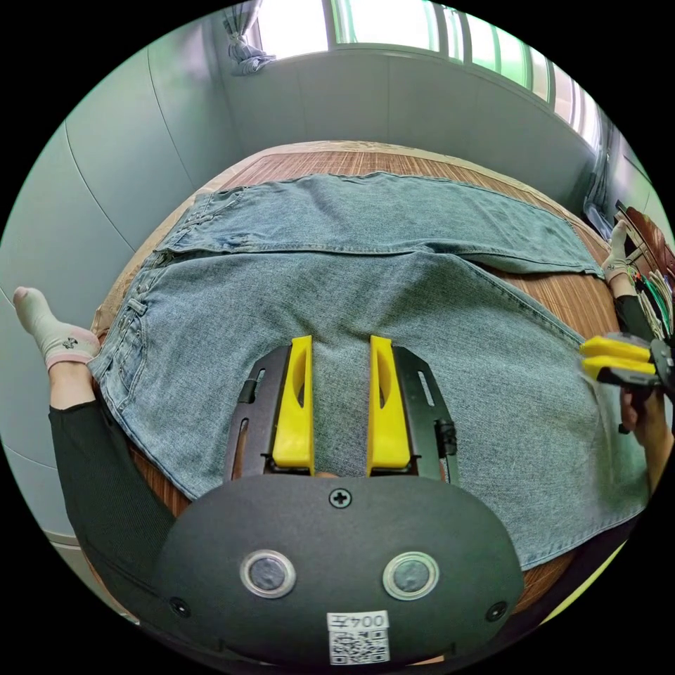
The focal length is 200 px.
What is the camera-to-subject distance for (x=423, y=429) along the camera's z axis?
7.1 centimetres

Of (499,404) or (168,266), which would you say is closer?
(499,404)

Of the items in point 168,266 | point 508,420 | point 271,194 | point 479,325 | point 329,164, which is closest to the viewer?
point 508,420

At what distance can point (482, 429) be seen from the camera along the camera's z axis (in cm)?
12.3

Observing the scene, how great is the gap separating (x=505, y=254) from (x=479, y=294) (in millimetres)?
111

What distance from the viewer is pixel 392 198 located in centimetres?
29.4

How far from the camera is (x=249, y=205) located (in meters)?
0.30

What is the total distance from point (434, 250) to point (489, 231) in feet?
0.61

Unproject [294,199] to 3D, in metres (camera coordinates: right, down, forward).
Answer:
(-0.082, -0.264, 0.303)

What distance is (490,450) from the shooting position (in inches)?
4.52

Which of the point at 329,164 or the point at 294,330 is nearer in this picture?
the point at 294,330

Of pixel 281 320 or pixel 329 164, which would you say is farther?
pixel 329 164

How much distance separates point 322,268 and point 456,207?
0.32 metres

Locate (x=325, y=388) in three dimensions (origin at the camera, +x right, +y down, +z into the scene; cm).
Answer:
(-1.1, 3.5, 15.1)

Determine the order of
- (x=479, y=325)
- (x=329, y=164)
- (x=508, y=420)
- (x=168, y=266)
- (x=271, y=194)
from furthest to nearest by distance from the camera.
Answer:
(x=329, y=164)
(x=271, y=194)
(x=168, y=266)
(x=479, y=325)
(x=508, y=420)

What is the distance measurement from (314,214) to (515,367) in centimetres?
33.1

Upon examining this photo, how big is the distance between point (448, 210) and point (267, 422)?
41.3 cm

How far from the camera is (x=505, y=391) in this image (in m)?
0.13

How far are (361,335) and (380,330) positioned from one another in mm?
17

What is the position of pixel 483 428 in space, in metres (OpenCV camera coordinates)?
(0.114, 0.067, 0.123)

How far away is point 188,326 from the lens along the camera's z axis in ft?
0.61

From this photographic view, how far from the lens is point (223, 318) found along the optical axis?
0.620ft

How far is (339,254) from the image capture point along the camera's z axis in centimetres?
21.3
